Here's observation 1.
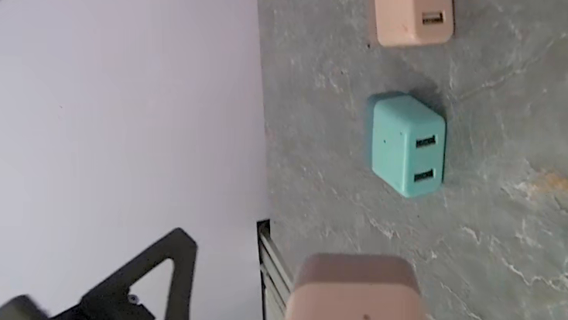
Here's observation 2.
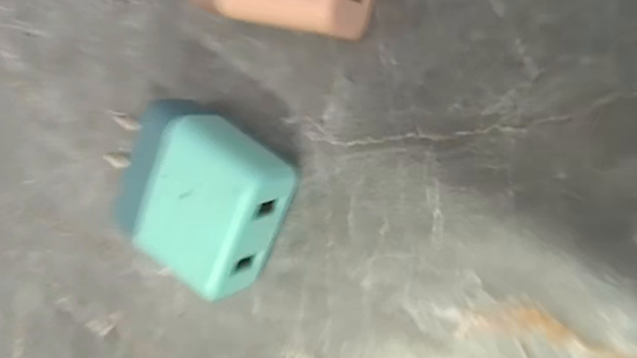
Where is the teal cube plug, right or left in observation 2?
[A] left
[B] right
A

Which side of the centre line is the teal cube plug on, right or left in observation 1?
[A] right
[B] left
A

